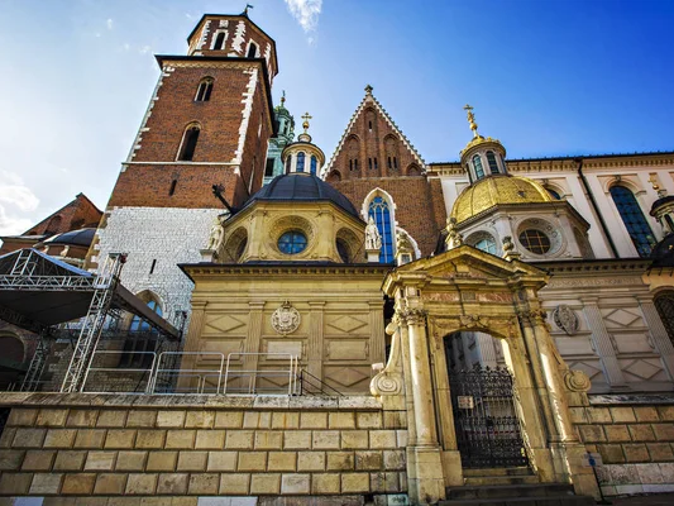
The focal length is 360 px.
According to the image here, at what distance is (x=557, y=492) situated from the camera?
259 inches

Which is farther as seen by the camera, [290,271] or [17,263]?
[290,271]

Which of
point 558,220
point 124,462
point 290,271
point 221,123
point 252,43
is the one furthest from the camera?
point 252,43

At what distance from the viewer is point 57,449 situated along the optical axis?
681cm

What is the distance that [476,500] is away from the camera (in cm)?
614

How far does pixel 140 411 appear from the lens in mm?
7025

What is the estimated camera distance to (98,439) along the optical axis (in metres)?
6.85

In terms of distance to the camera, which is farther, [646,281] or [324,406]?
[646,281]

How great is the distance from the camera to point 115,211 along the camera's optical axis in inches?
694

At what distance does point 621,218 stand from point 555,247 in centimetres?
1016

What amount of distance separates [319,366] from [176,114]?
1781cm

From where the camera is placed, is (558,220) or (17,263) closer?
(17,263)

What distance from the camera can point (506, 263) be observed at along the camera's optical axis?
28.8 feet

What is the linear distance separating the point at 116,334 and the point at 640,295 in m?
20.3

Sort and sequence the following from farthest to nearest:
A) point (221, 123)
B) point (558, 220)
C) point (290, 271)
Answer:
point (221, 123) → point (558, 220) → point (290, 271)

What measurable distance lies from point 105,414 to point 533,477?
326 inches

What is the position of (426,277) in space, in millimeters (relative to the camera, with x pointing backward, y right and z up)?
(-8283, 2056, -566)

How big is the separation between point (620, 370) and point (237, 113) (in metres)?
22.4

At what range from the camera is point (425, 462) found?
654cm

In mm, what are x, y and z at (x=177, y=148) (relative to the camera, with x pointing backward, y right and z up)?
(-20187, -8785, 5748)

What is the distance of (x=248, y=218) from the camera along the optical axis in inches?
629

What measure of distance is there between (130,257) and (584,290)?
62.7ft

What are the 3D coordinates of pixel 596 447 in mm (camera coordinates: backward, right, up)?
(-7156, 5177, -3879)
